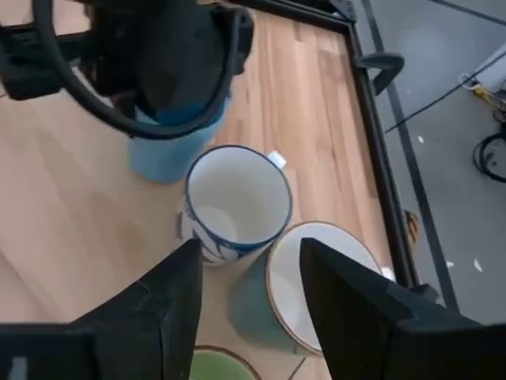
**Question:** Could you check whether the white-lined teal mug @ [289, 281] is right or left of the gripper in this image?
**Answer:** right

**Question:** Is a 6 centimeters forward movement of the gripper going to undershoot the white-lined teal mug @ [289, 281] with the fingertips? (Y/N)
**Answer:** Y

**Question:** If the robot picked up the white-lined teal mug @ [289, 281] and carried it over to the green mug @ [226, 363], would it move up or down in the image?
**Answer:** down

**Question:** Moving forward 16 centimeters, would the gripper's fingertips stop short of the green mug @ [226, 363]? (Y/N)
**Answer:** N

